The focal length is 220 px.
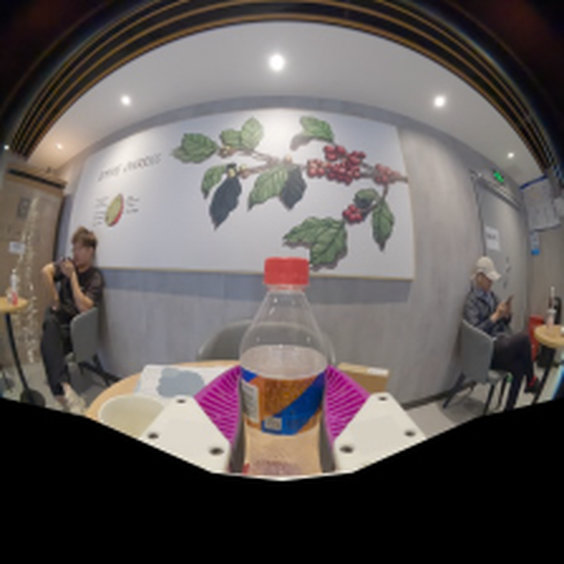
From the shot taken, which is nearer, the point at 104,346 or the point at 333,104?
the point at 333,104

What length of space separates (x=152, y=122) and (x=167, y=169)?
690mm

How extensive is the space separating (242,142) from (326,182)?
24.81 inches

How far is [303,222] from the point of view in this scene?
1273 millimetres

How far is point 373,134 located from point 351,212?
0.710 metres

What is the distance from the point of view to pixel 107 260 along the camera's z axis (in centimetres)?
129.5

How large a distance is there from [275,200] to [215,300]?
2.356 ft

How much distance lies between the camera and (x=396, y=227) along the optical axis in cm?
126.6

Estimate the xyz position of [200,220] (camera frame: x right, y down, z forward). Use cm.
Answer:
(-51.3, -38.1, 127.8)

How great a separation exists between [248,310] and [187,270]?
0.461 meters

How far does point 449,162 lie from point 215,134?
1.955 metres

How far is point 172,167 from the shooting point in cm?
127.2

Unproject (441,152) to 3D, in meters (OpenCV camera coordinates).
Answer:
(1.409, -1.136, 1.269)

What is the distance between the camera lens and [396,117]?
1266mm

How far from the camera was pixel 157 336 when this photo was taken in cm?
133.4

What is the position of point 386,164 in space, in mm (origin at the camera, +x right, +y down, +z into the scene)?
(729, -812, 1257)

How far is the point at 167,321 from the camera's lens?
1329 mm

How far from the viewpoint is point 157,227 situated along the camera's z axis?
128.2cm

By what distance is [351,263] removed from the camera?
1277 millimetres
